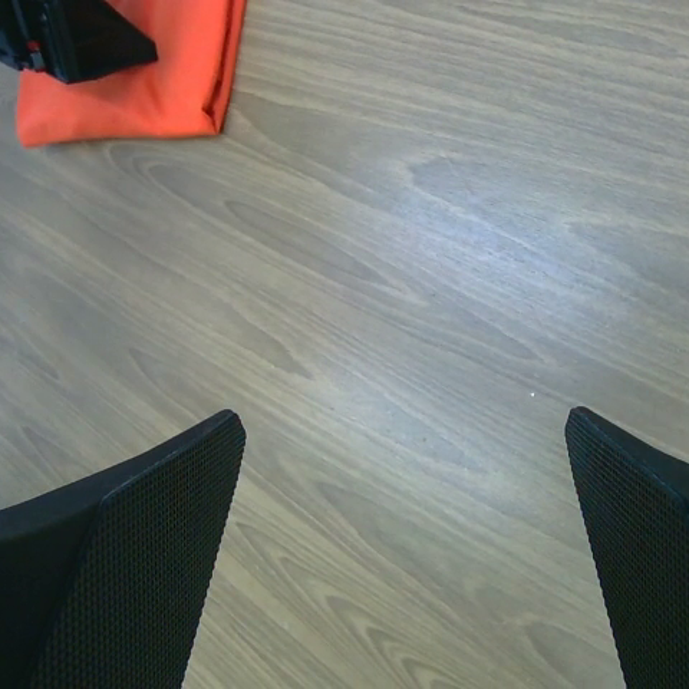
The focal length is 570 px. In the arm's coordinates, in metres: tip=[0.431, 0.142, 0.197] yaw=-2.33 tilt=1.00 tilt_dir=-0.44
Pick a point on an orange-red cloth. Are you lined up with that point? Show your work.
Orange-red cloth: pixel (175, 96)
Spot straight below the gripper: (555, 396)
Error right in the image ≈ -0.271 m
Error up in the image ≈ 0.219 m
Image right, in the arm's axes = (cos(yaw), sin(yaw)) = (cos(-2.33), sin(-2.33)) = (-0.688, -0.725)
Image up, in the arm's axes = (-sin(yaw), cos(yaw)) = (0.725, -0.688)
Move = error right × image right + error up × image up = -0.271 × (-0.688, -0.725) + 0.219 × (0.725, -0.688) = (0.345, 0.046) m
Target = tip + move = (0.431, 0.142) + (0.345, 0.046) = (0.776, 0.188) m
Length of the move = √(0.345² + 0.046²) = 0.348 m
Lined up (within 0.02 m)? 0.348 ≥ 0.02, so no
